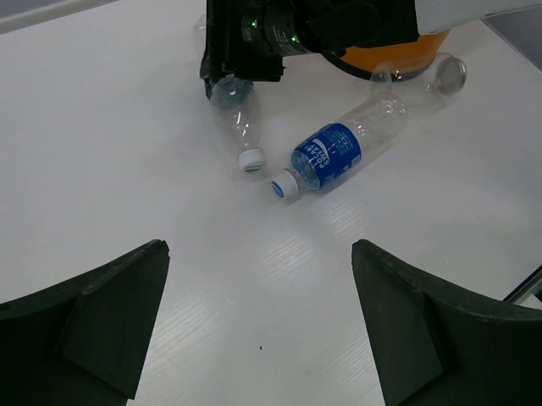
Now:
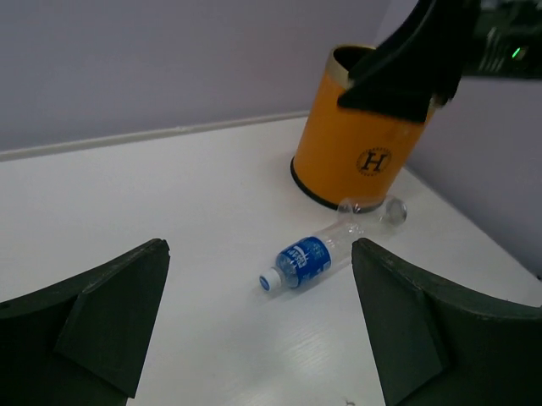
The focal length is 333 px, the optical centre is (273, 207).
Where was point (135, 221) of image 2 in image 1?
[113, 121]
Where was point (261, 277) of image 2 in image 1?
[273, 183]
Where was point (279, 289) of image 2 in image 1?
[297, 194]
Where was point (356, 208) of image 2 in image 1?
[397, 76]
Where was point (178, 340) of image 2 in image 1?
[181, 263]
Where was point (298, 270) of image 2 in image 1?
[319, 170]
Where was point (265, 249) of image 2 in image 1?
[278, 142]
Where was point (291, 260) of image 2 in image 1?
[310, 159]
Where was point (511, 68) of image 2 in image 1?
moved
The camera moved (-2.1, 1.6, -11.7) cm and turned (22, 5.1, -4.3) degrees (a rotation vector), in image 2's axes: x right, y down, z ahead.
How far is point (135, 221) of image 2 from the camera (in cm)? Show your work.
In image 1: (113, 121)
Lens distortion: small
Without the rotation = (113, 121) rotated by (-22, -5.1, 4.3) degrees = (83, 237)
Parallax in x = 83 - 135 = -52 px
Pixels from centre = 83 - 273 = -190 px
Depth = (focal length · move right - pixels from centre · move ahead) / parallax = (333 · (-2.1) - (-190) · (-11.7)) / (-52) = (-699.3 - 2223) / (-52) = -2922.3 / (-52) = 56.2 cm
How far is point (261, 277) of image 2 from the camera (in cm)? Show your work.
In image 1: (273, 183)
Lens distortion: small
Without the rotation = (273, 183) rotated by (-22, -5.1, 4.3) degrees = (239, 313)
Parallax in y = 313 - 277 = 36 px
Pixels from centre = 313 - 207 = 106 px
Depth = (focal length · move down - pixels from centre · move ahead) / parallax = (333 · 1.6 - 106 · (-11.7)) / 36 = (532.8 - (-1240.2)) / 36 = 1773 / 36 = 49.2 cm
